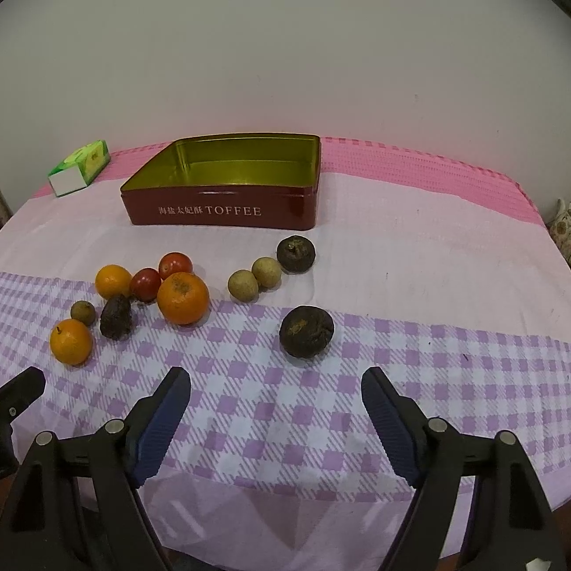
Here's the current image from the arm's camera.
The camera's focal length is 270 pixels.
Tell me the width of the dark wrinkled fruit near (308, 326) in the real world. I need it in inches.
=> About 1.4 in.
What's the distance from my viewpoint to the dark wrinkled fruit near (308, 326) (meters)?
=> The dark wrinkled fruit near (308, 326) sits about 0.174 m away.
